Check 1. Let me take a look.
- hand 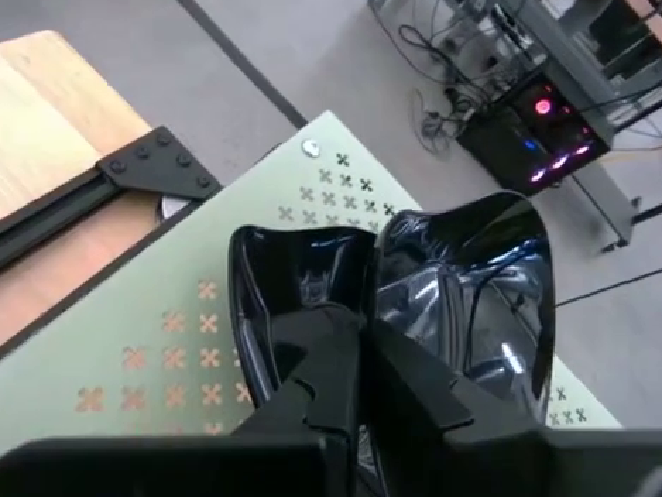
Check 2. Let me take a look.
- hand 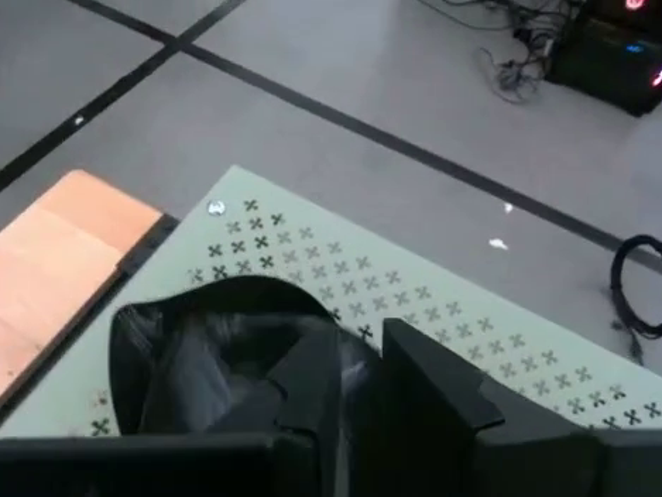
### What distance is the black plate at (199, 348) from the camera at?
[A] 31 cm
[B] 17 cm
[B]

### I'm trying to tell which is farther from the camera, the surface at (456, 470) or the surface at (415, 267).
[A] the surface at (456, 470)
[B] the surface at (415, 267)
[B]

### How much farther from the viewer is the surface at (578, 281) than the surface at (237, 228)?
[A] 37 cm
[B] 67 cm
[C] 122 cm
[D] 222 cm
[C]

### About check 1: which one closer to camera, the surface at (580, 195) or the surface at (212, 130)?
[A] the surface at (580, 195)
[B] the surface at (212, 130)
[B]

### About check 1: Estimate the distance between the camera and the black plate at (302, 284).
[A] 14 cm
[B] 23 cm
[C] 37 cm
[A]

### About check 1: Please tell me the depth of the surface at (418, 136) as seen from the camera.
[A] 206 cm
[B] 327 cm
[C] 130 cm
[A]

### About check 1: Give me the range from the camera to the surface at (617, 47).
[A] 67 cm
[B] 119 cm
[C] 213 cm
[C]

